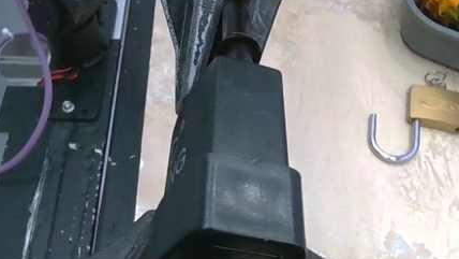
Where is the brass padlock located at [441, 108] left-right relative to the gripper fingers, and how far? I need it in inches. I'd say 10.6 inches to the right.
How far ahead of your fingertips is the brass padlock located at [441, 108], counting only the way the gripper faces? I need it in inches. Around 11.2 inches forward.
Measure the sideways offset of the black lock located at [228, 219] from the jaws. I need it in inches. Looks like 0.2 inches to the right.
